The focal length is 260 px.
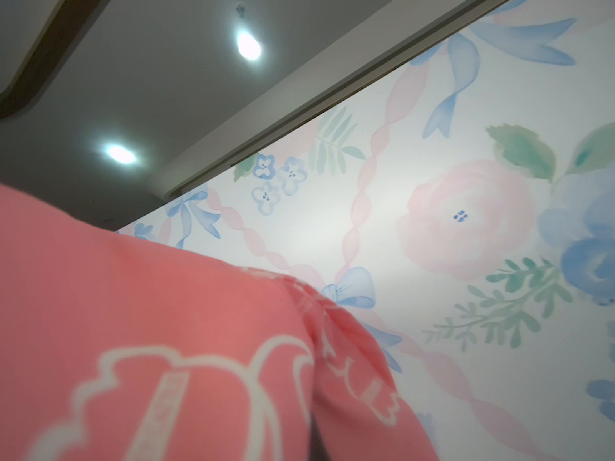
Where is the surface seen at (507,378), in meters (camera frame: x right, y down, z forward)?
(0.243, 0.171, 0.345)

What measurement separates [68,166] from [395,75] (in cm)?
252.8

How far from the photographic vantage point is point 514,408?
344mm

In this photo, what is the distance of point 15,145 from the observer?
5.103 feet

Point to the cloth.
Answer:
(90,319)

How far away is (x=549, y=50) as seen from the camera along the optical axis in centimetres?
33.2

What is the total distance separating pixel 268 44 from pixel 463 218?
1698 millimetres

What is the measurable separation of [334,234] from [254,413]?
37.5cm

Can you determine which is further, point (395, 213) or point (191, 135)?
point (191, 135)

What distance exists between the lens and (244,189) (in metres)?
0.514

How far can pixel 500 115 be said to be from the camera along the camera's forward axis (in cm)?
35.0

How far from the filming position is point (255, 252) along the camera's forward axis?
50.0 cm

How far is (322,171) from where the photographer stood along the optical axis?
44.6 centimetres

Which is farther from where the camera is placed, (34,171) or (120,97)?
(34,171)

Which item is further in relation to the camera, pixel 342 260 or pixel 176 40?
pixel 176 40

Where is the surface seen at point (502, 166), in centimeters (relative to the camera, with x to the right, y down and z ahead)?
(23.9, -7.5, 34.8)

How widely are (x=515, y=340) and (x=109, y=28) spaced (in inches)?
72.23

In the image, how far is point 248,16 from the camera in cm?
139.9
